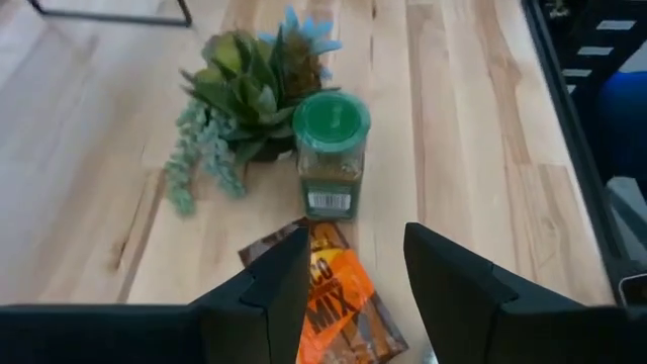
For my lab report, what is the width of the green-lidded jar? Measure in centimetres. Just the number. 3.8
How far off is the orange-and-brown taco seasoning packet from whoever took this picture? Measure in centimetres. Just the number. 20.8
